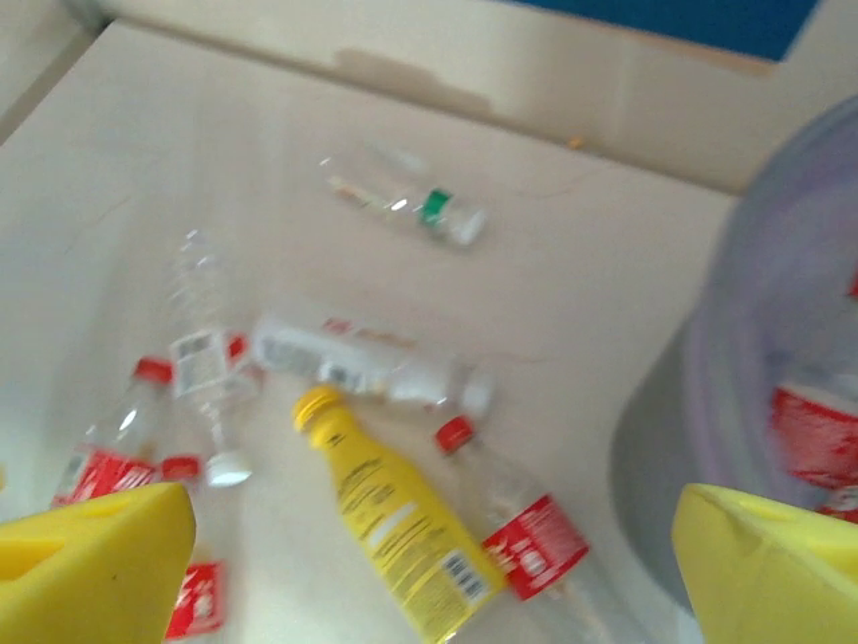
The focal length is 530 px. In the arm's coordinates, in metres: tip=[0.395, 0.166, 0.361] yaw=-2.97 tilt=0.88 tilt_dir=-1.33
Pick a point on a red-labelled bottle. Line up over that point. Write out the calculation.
Red-labelled bottle: at (811, 436)
Where the gripper would land: (464, 541)
Gap right in the picture ≈ 0.208 m
Gap up in the picture ≈ 0.056 m
Picture right, in the arm's axes = (cos(yaw), sin(yaw)) = (cos(-2.97), sin(-2.97)) = (-0.985, -0.171)
Picture up, in the arm's axes = (-sin(yaw), cos(yaw)) = (0.171, -0.985)
Move = gap right × picture right + gap up × picture up = 0.208 × (-0.985, -0.171) + 0.056 × (0.171, -0.985) = (-0.195, -0.091) m
New position = tip + move = (0.395, 0.166) + (-0.195, -0.091) = (0.200, 0.075) m
Distance to move = √((-0.195)² + (-0.091)²) = 0.215 m
Lined up to begin with (within 0.02 m)? 0.215 ≥ 0.02, so no
